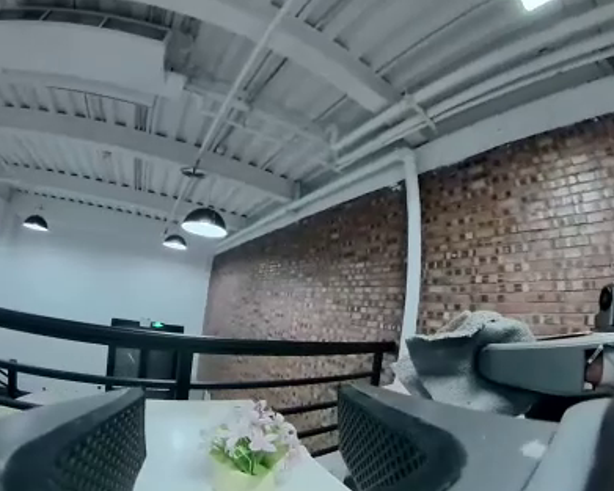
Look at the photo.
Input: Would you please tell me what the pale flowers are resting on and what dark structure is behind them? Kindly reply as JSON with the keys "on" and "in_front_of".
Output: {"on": "white surface", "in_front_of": "black railing"}
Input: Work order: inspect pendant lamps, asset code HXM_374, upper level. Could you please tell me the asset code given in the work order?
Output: The asset code is HXM_374.
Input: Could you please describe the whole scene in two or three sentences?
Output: This is a wide-angle view of an industrial-style room with a brick wall, a white wall, and a white ceiling with exposed beams and pipes. Dome-shaped lamps hang from above, and a black railing runs across the middle of the view. In the foreground, pale flowers stand on a white surface between two dark gripper fingers, with a grey cloth off to the right.
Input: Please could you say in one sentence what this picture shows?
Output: The picture shows a robot gripper's view of flowers on a white surface and a grey cloth, in a room with a black railing, a brick wall and hanging lamps.
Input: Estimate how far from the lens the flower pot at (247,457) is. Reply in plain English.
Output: From the viewpoint of this photo, the flower pot at (247,457) is 1.1 feet away.
